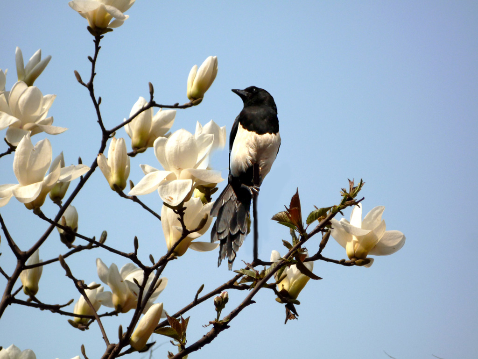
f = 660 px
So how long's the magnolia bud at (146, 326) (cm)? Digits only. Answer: 8.8
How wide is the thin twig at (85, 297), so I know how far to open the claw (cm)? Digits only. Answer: 0.6
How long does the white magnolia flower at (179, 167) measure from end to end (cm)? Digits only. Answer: 18.1
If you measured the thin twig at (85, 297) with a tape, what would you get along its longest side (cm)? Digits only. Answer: 18.4
